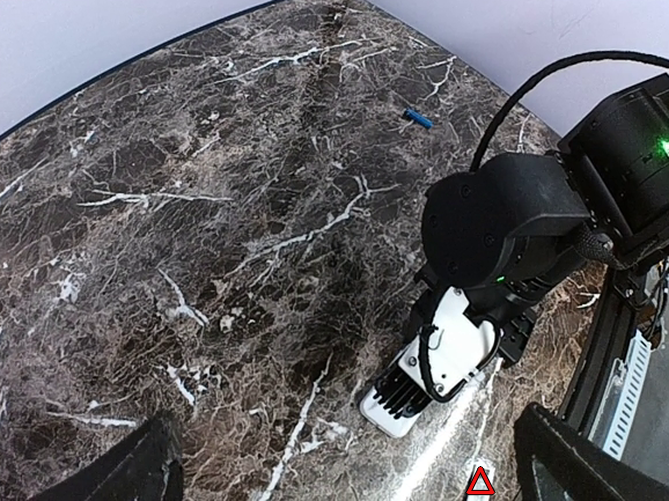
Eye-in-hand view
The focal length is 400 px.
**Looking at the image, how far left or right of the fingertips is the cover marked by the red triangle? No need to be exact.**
right: 13 cm

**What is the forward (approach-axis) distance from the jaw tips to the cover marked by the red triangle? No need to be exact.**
12 cm

